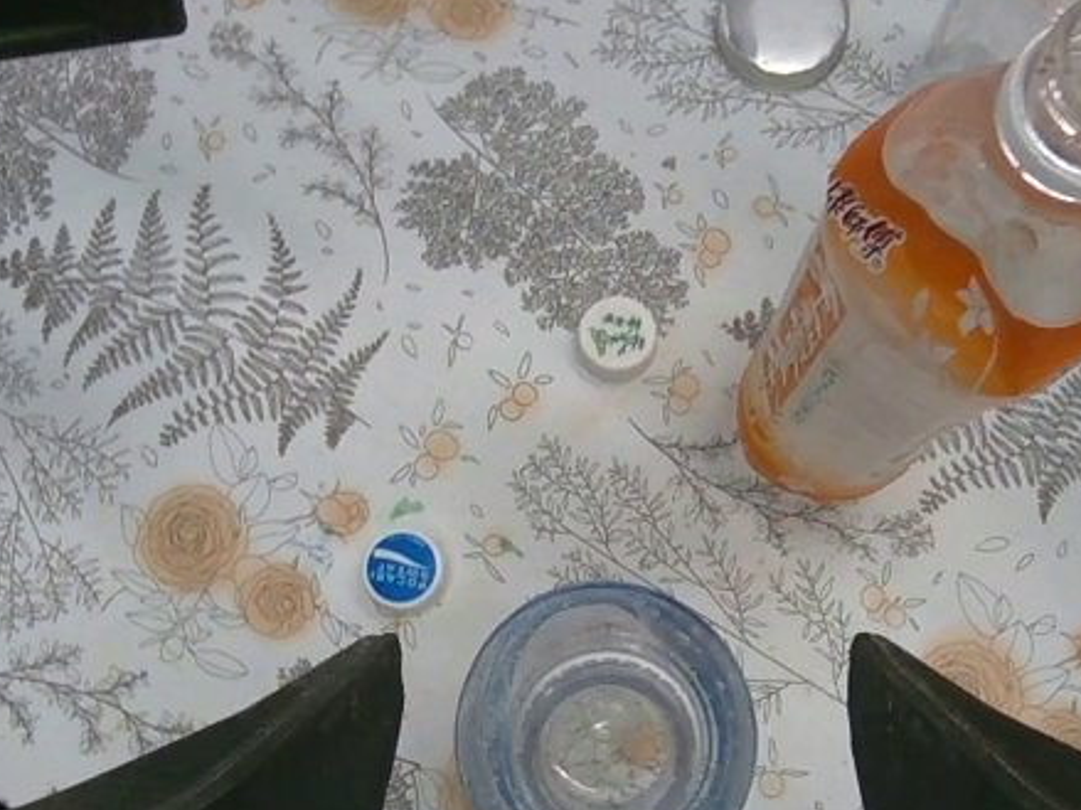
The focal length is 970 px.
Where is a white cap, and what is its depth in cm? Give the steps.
Pixel: (616, 338)
Opposite edges: (616, 296), (616, 380)
Size in pixels = 380 − 296 = 84 px
True size ≈ 3.2 cm
Distance = focal length × true size ÷ size in pixels = 970 × 3.2 ÷ 84 = 37.0 cm
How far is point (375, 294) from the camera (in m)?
0.372
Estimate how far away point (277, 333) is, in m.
0.369
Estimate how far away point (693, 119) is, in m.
0.385
